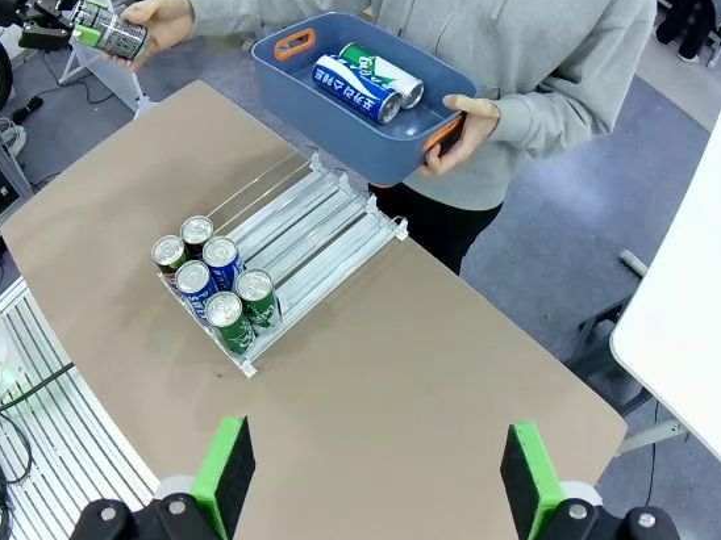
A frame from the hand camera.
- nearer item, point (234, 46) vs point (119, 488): Point (119, 488).
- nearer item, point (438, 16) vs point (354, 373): Point (438, 16).
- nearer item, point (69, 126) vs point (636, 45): Point (636, 45).
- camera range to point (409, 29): 67.7 centimetres.
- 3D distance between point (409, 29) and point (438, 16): 6.0 centimetres.
